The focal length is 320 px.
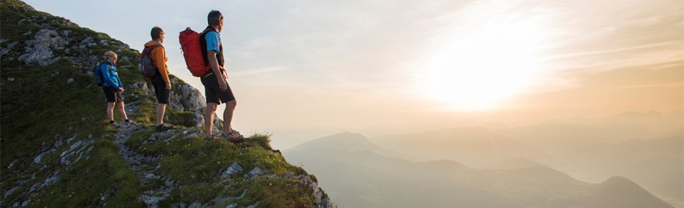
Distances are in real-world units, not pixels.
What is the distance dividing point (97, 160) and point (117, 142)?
3152 mm

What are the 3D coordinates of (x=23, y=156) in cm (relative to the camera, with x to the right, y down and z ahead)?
(-1938, 320, 1942)

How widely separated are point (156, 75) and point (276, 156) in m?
8.14

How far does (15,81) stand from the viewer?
2892 centimetres

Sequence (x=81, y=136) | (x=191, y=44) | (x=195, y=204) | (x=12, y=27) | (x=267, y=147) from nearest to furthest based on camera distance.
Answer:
(x=195, y=204) → (x=191, y=44) → (x=267, y=147) → (x=81, y=136) → (x=12, y=27)

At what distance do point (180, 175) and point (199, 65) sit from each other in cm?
372

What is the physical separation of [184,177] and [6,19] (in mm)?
48419

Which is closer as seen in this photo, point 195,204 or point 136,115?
point 195,204

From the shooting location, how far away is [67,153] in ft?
55.2

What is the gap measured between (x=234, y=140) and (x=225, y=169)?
8.79ft

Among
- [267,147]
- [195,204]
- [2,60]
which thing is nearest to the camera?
[195,204]

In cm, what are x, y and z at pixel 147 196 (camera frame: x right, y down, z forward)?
(-593, 282, 972)

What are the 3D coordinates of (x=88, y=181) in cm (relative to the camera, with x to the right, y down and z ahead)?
(-935, 287, 1179)

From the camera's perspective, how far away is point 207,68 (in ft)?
36.0

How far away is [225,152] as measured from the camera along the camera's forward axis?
11125 mm

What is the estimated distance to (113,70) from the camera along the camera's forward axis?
1833cm

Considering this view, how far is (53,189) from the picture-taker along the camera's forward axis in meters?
12.5

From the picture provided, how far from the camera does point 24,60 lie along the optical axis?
107 ft

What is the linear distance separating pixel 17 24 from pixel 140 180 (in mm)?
44207

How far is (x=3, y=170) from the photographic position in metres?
17.9

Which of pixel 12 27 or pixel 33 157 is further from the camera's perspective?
pixel 12 27

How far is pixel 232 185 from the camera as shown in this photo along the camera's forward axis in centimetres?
863

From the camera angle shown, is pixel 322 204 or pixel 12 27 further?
pixel 12 27
